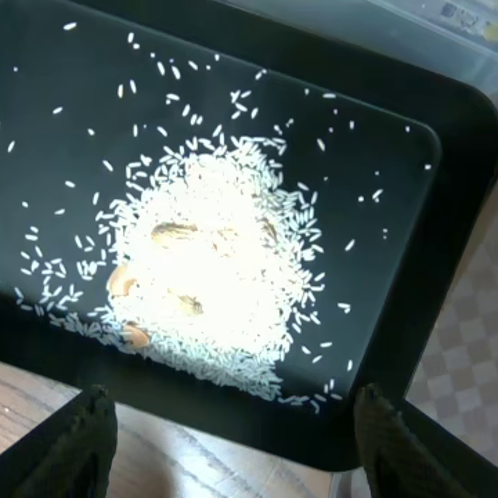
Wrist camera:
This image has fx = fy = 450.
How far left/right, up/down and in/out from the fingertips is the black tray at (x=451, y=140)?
4.3 inches to the right, 0.9 inches up, 6.0 inches forward
